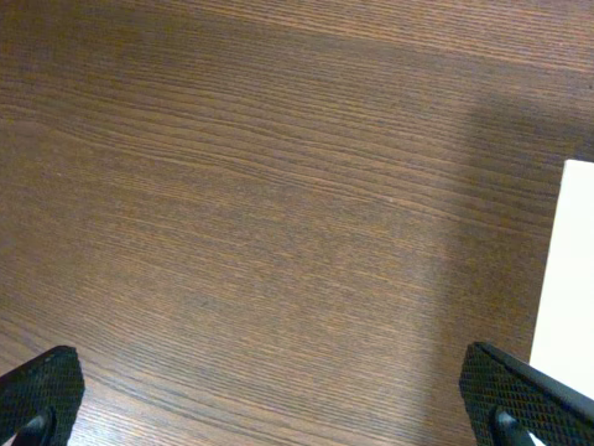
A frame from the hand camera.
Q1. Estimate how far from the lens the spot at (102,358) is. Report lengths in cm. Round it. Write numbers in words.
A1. twenty-seven centimetres

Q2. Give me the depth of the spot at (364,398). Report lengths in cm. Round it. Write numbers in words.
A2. twenty-five centimetres

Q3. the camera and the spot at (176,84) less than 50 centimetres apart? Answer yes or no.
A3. yes

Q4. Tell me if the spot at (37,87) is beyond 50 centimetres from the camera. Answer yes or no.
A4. no

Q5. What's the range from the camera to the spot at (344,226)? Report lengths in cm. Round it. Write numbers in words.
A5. twenty-six centimetres

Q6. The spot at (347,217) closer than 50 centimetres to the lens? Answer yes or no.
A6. yes

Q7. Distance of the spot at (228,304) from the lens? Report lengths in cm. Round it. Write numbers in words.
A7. twenty-six centimetres

